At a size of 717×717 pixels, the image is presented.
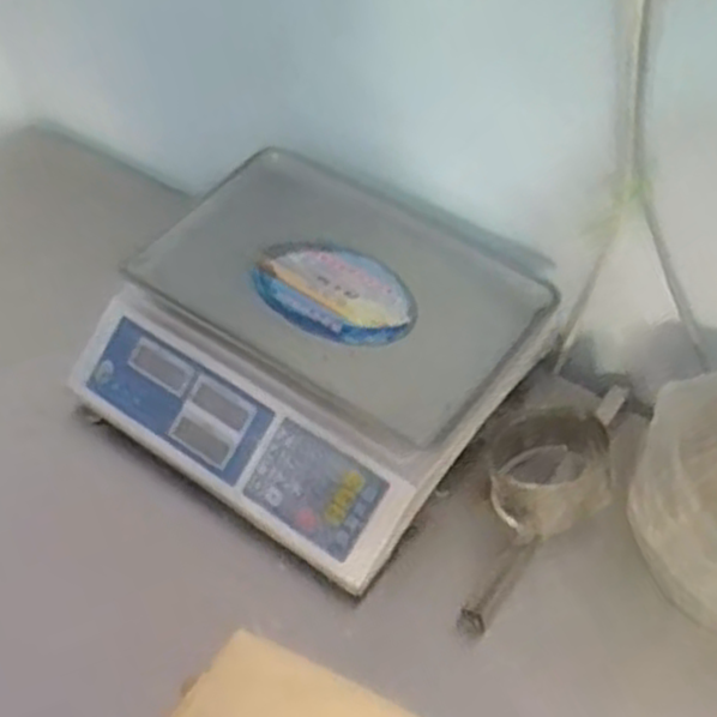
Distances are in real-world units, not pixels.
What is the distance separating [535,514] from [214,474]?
28.1cm

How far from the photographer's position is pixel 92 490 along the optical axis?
0.910 metres

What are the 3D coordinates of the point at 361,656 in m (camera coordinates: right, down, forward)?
(0.002, 0.253, 0.794)

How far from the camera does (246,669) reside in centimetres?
72.0

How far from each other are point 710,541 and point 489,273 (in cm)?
29.8

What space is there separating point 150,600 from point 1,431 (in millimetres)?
251

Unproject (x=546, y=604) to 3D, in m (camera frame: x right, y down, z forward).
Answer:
(0.167, 0.223, 0.865)

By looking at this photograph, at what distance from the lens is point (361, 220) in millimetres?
916

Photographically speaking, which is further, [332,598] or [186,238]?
[186,238]

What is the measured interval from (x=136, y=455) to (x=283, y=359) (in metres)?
0.178

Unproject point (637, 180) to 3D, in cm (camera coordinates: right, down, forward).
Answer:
(21.5, -13.8, 79.0)

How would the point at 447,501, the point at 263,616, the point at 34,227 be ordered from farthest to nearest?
1. the point at 34,227
2. the point at 447,501
3. the point at 263,616

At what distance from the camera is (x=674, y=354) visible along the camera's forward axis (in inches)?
37.19

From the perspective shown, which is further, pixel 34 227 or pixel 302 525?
pixel 34 227

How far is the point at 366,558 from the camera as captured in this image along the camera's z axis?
0.789 m

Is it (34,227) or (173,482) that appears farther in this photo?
(34,227)

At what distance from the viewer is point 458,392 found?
31.76 inches

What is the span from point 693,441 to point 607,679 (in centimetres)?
23.8

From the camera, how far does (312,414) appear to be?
0.812 m

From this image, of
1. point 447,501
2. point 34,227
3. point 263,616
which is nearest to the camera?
point 263,616

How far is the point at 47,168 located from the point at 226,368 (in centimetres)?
41.2

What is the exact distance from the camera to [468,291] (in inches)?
34.34

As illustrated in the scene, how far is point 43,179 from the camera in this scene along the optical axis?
1.068m
